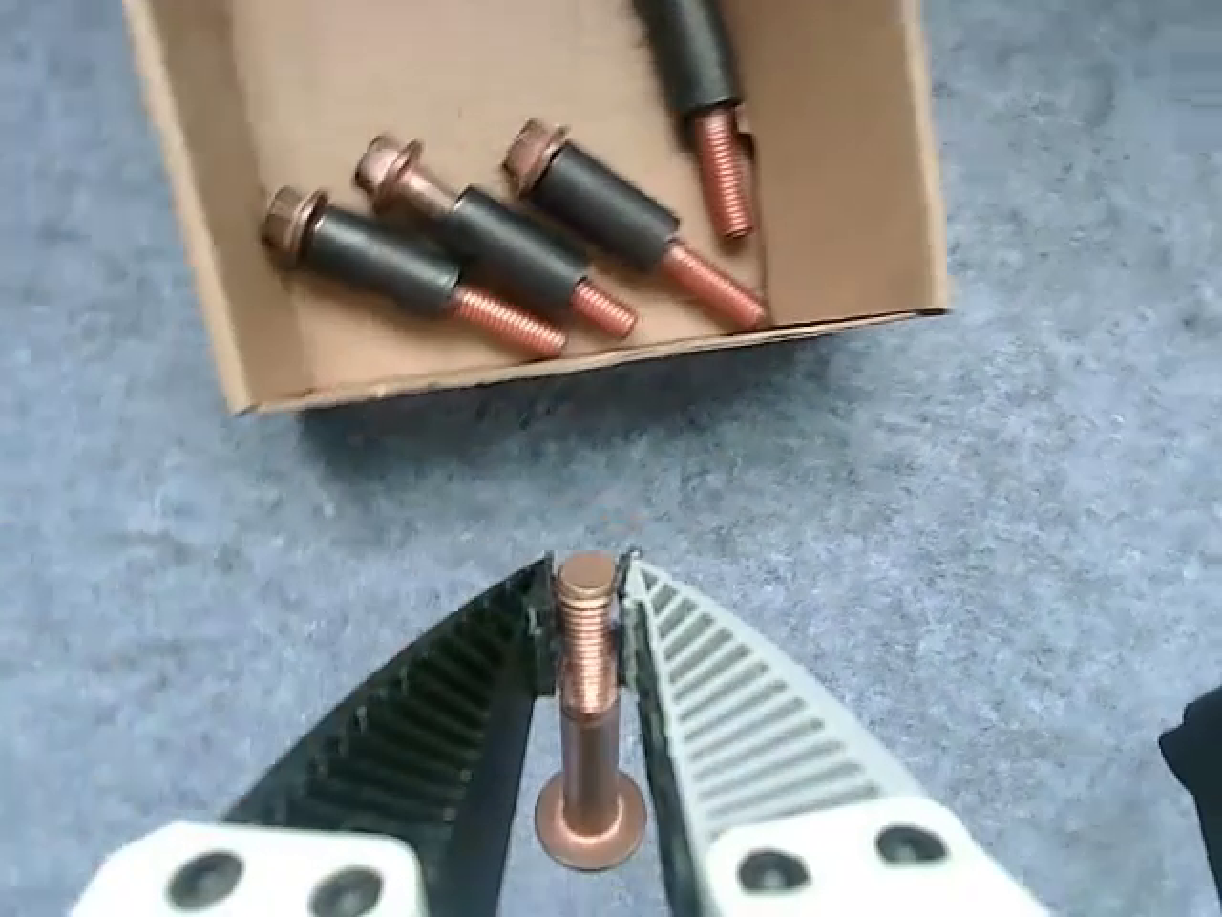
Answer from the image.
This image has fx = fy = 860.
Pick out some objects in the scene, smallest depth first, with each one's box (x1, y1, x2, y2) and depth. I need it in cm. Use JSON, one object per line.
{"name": "black plastic part", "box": [227, 558, 556, 917], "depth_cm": 9.2}
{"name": "bolt with black sleeve", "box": [262, 187, 567, 357], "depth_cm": 19.8}
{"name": "black plastic part", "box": [302, 206, 460, 315], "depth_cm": 20.1}
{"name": "bolt with black sleeve", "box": [504, 120, 766, 331], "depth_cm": 20.2}
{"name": "black plastic part", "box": [529, 143, 680, 273], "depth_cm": 20.5}
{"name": "black plastic part", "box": [439, 187, 588, 313], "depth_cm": 20.7}
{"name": "black plastic part", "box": [634, 0, 743, 126], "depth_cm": 20.7}
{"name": "bolt with black sleeve", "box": [634, 0, 754, 241], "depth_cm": 20.7}
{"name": "bolt with black sleeve", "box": [355, 136, 638, 338], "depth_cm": 20.8}
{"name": "cardboard box", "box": [126, 0, 947, 411], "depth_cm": 21.0}

